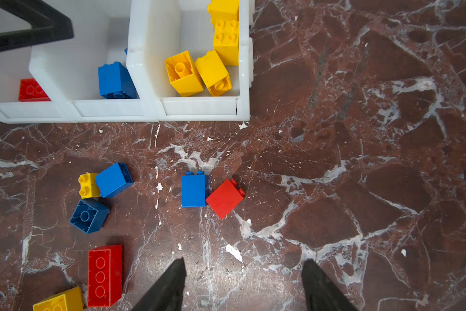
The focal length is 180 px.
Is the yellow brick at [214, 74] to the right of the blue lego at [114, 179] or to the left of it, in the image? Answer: Right.
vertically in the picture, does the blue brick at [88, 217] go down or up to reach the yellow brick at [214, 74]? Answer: Up.
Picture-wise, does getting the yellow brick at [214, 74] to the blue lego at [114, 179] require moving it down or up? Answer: Down.
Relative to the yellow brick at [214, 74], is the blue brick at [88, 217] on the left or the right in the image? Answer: Left.
